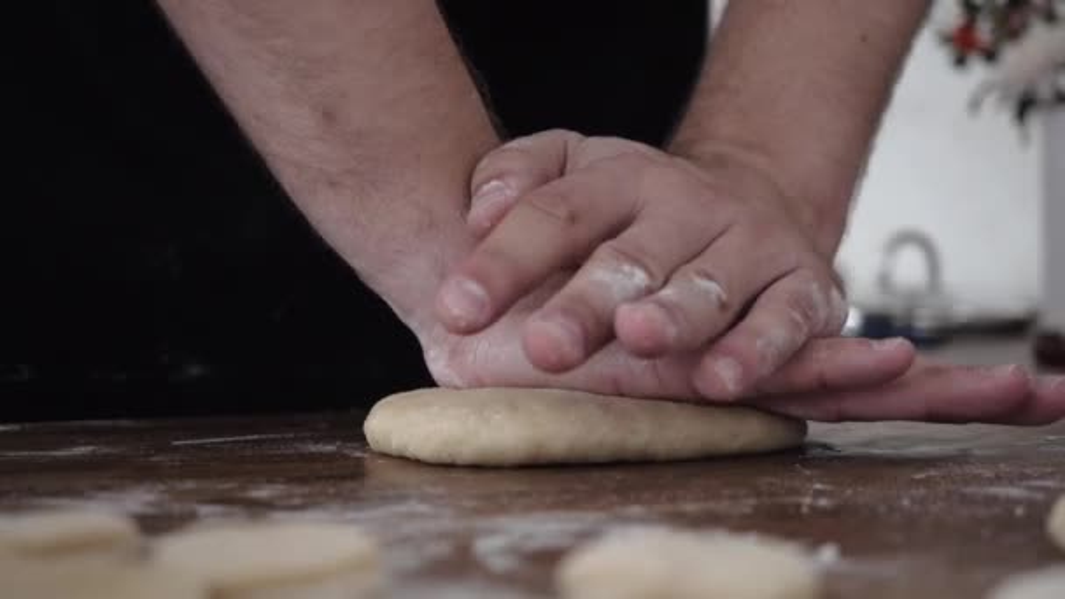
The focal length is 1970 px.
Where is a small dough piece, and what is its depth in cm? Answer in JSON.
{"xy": [563, 428], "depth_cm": 57.0}
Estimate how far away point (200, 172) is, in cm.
75.7
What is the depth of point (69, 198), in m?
0.743
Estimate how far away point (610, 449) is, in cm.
57.8
